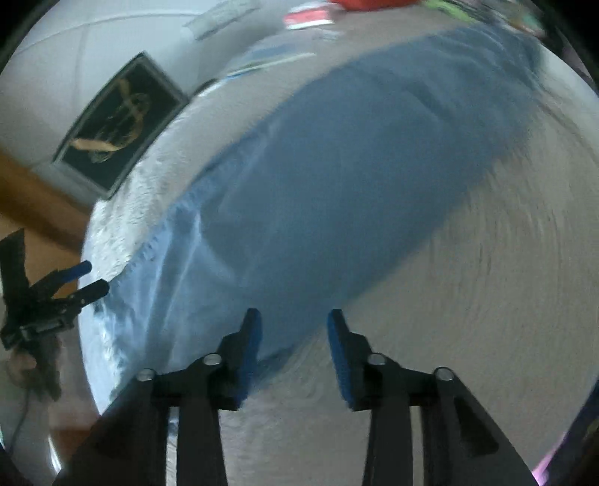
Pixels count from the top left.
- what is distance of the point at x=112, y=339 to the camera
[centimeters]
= 21.4
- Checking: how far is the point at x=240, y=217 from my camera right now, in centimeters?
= 18.7
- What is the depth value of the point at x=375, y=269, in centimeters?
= 14.3
